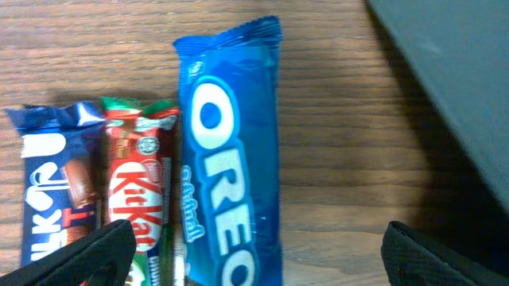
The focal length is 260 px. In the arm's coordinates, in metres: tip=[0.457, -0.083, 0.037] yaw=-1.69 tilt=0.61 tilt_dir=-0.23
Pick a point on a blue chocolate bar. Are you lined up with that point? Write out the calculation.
Blue chocolate bar: pixel (59, 131)
Spot straight below the gripper: (253, 233)
Gap right in the picture: about -0.091 m
Gap up in the picture: about 0.043 m
Picture right, in the arm's axes = (cos(yaw), sin(yaw)) = (cos(-1.69), sin(-1.69)) = (-0.119, -0.993)
Picture up, in the arm's axes = (-sin(yaw), cos(yaw)) = (0.993, -0.119)
Move = gap right * picture right + gap up * picture up = -0.091 * (-0.119, -0.993) + 0.043 * (0.993, -0.119) = (0.054, 0.085) m
New position = tip + move = (0.457, -0.083) + (0.054, 0.085) = (0.511, 0.002) m
Length of the move = sqrt(0.054^2 + 0.085^2) = 0.101 m
Lined up (within 0.02 m)? 0.101 >= 0.02, so no
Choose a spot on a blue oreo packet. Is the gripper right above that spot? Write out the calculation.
Blue oreo packet: pixel (228, 66)
Spot straight below the gripper: (253, 233)
Gap right in the picture: about -0.011 m
Gap up in the picture: about 0.069 m
Picture right, in the arm's axes = (cos(yaw), sin(yaw)) = (cos(-1.69), sin(-1.69)) = (-0.119, -0.993)
Picture up, in the arm's axes = (-sin(yaw), cos(yaw)) = (0.993, -0.119)
Move = gap right * picture right + gap up * picture up = -0.011 * (-0.119, -0.993) + 0.069 * (0.993, -0.119) = (0.070, 0.003) m
New position = tip + move = (0.457, -0.083) + (0.070, 0.003) = (0.527, -0.080) m
Length of the move = sqrt(0.070^2 + 0.003^2) = 0.070 m
Lined up (within 0.02 m)? 0.070 >= 0.02, so no
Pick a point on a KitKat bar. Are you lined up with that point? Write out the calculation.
KitKat bar: pixel (140, 130)
Spot straight below the gripper: (253, 233)
Gap right in the picture: about -0.054 m
Gap up in the picture: about 0.044 m
Picture right, in the arm's axes = (cos(yaw), sin(yaw)) = (cos(-1.69), sin(-1.69)) = (-0.119, -0.993)
Picture up, in the arm's axes = (-sin(yaw), cos(yaw)) = (0.993, -0.119)
Move = gap right * picture right + gap up * picture up = -0.054 * (-0.119, -0.993) + 0.044 * (0.993, -0.119) = (0.050, 0.048) m
New position = tip + move = (0.457, -0.083) + (0.050, 0.048) = (0.507, -0.035) m
Length of the move = sqrt(0.050^2 + 0.048^2) = 0.069 m
Lined up (within 0.02 m)? 0.069 >= 0.02, so no
